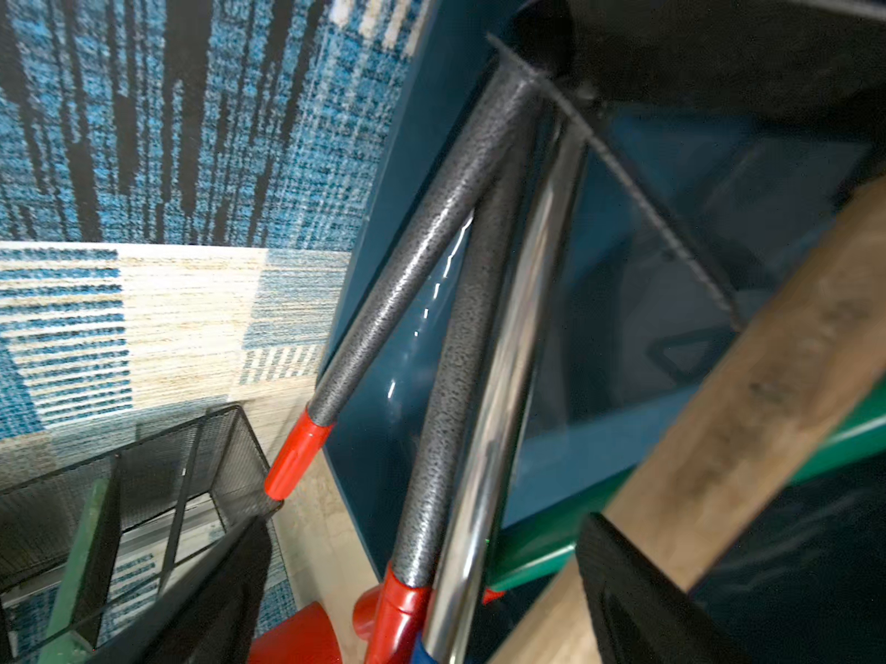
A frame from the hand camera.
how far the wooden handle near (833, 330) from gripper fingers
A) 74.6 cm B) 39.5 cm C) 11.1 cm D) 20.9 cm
C

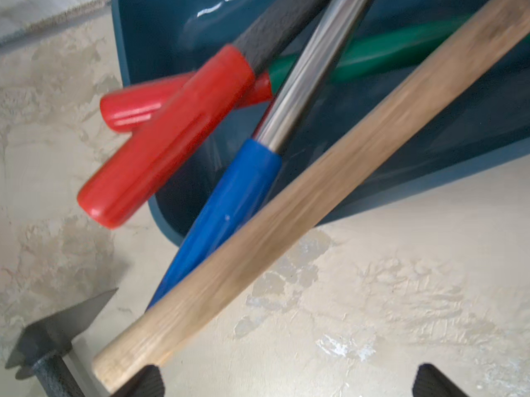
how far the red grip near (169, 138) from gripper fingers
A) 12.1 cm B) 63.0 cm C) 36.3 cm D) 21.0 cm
A

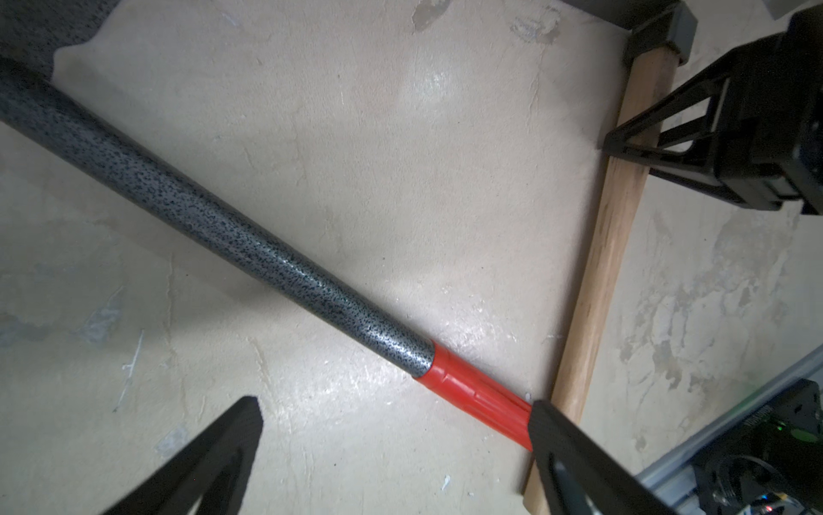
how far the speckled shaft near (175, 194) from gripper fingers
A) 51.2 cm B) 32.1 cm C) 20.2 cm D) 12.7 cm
D

